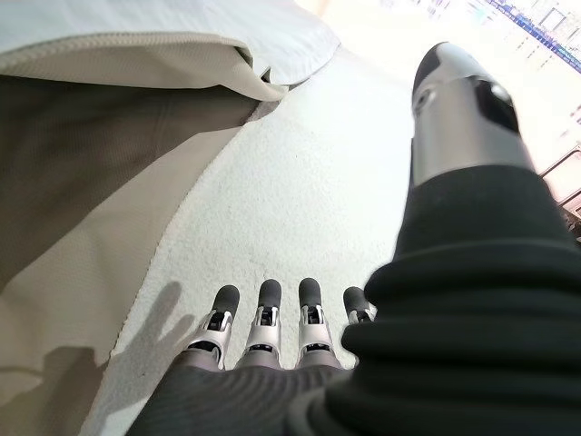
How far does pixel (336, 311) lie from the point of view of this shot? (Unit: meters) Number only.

0.26

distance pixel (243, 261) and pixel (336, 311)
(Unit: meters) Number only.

0.10

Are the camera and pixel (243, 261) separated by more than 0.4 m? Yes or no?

No.

